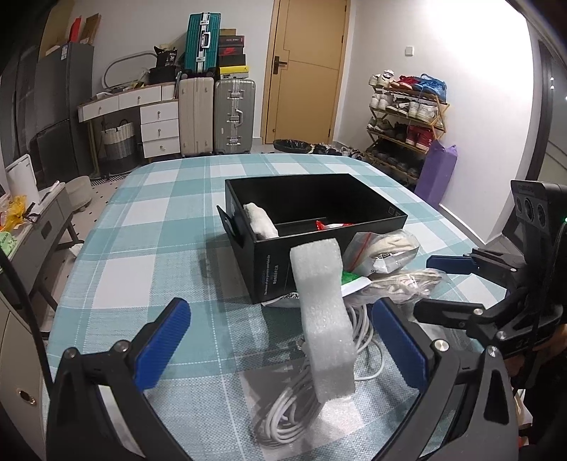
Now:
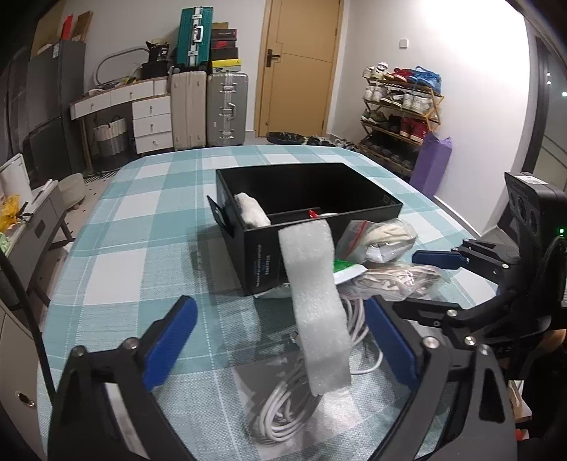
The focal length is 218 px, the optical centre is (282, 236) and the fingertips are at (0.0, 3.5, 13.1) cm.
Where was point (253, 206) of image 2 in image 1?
[262, 216]
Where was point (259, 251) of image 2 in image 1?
[268, 261]
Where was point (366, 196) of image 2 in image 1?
[371, 208]
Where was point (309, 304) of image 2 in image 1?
[318, 317]
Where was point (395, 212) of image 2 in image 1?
[400, 223]
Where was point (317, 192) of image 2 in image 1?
[324, 203]
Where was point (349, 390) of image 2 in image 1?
[352, 396]
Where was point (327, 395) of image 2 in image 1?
[331, 401]
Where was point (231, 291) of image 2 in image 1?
[239, 299]
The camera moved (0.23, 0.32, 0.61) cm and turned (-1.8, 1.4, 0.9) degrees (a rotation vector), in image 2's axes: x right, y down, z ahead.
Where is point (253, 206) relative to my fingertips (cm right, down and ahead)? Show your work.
Match in image 1: (262, 216)
Lens distortion: small
Without the rotation = (262, 216) rotated by (1.8, -1.4, -0.9) degrees = (256, 209)
Parallax in x = 256 − 253 = 3 px, too small to triangulate
Depth by eye ≈ 22.8 cm
Right of the camera = (x − centre x) × depth / focal length = (253 − 282) × 22.8 / 218 = -3.0 cm
Down from the camera = (y − centre y) × depth / focal length = (206 − 236) × 22.8 / 218 = -3.1 cm
From the fingertips = (right, down, depth) − fingertips = (-3.0, -3.1, 22.8) − (0.0, 3.5, 13.1) = (-3.0, -6.6, 9.7) cm
Would the fingertips close on that exact spot? no
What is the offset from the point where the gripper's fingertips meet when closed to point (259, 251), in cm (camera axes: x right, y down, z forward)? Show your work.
Match in image 1: (268, 261)
Lens distortion: small
Without the rotation = (268, 261) rotated by (1.8, -1.4, -0.9) degrees = (263, 254)
Parallax in x = 263 − 259 = 4 px, too small to triangulate
Depth by eye ≈ 15.9 cm
Right of the camera = (x − centre x) × depth / focal length = (259 − 282) × 15.9 / 218 = -1.7 cm
Down from the camera = (y − centre y) × depth / focal length = (251 − 236) × 15.9 / 218 = 1.1 cm
From the fingertips = (right, down, depth) − fingertips = (-1.7, 1.1, 15.9) − (0.0, 3.5, 13.1) = (-1.7, -2.4, 2.8) cm
Would the fingertips close on that exact spot? no
